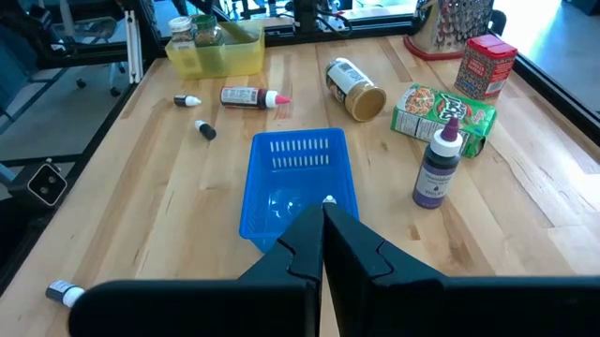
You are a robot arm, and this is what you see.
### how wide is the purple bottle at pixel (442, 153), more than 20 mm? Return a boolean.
true

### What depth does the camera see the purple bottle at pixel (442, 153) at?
297 mm

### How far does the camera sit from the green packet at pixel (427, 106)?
424 mm

